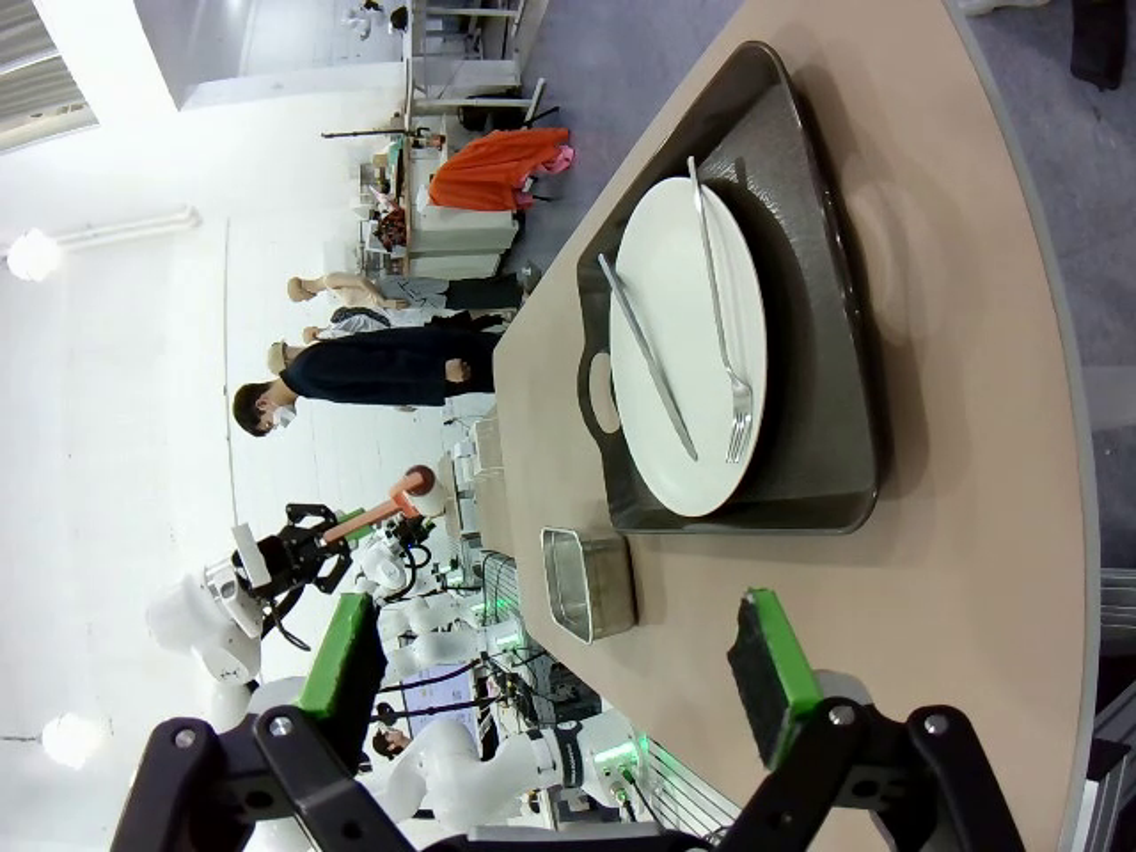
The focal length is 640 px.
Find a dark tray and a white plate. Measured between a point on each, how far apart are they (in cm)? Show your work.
Dark tray: at (810, 480), depth ≈ 37.6 cm
White plate: at (661, 265), depth ≈ 51.1 cm
Gap across the image ≈ 18.3 cm
Depth gap = 51.1 - 37.6 = 13.5 cm
Distance = √(gap across the image² + depth gap²) = √(18.3² + 13.5²) = 22.7 cm
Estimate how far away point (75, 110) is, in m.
2.877
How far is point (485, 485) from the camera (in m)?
2.578
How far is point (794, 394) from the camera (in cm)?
38.5
